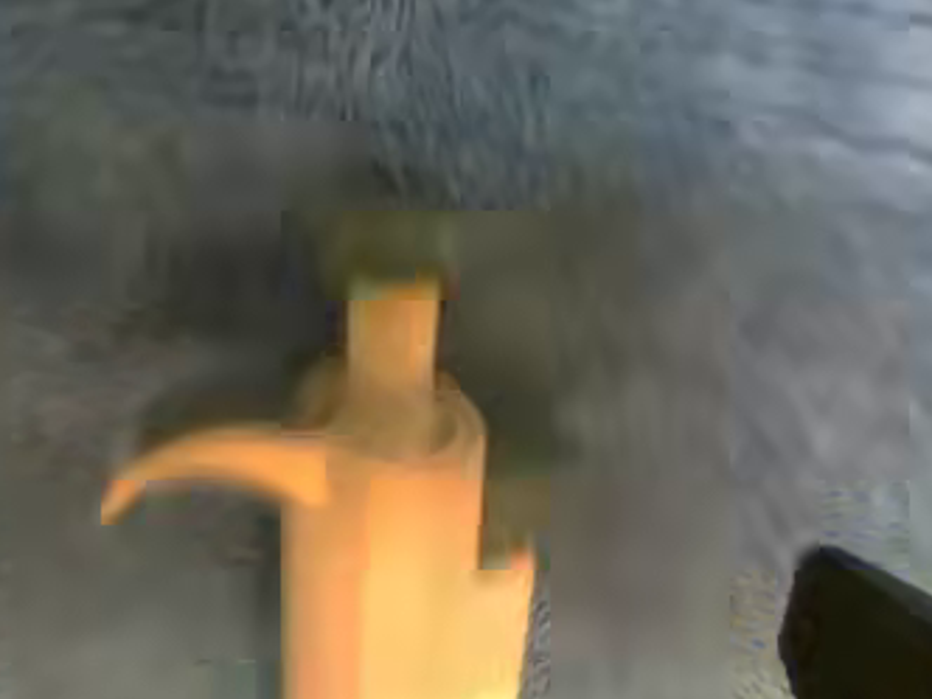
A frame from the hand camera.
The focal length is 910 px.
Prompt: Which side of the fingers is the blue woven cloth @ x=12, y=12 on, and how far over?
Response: 4.5 cm to the left, approximately.

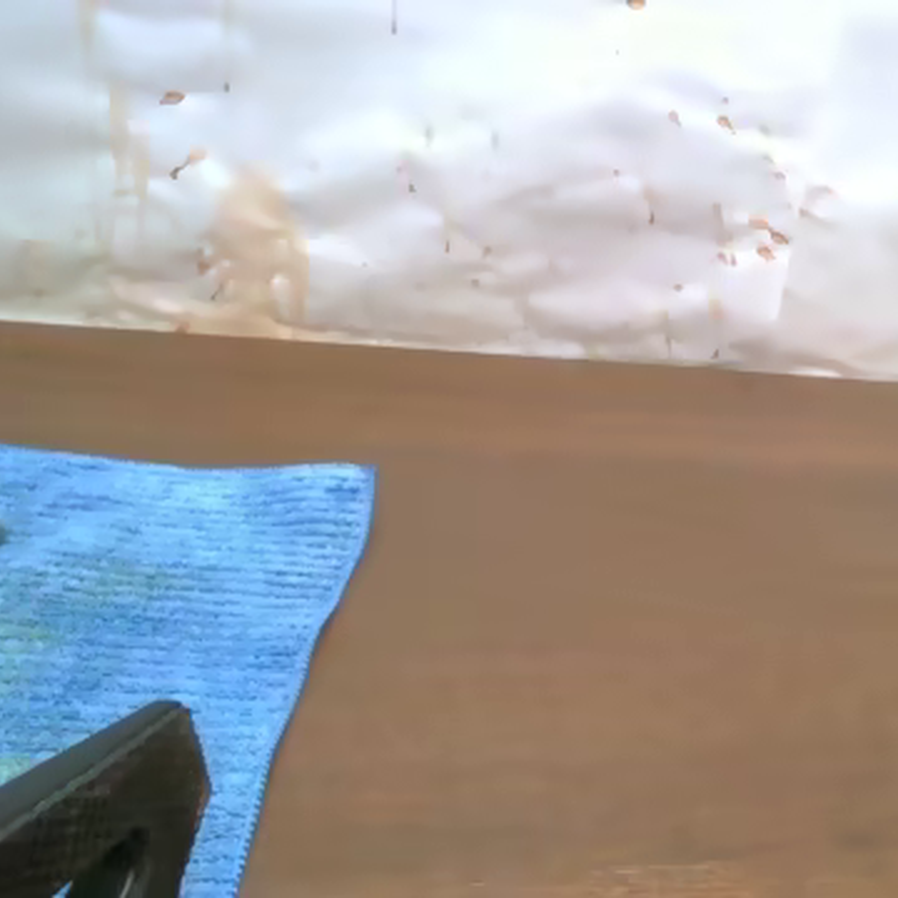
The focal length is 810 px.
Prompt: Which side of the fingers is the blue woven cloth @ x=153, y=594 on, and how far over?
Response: 19.4 cm to the left, approximately.

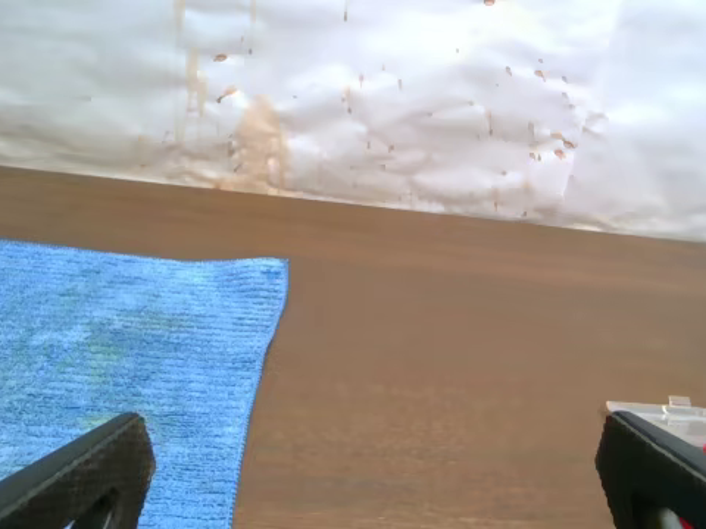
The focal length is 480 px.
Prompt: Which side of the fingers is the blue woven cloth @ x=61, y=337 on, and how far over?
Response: 23.6 cm to the left, approximately.

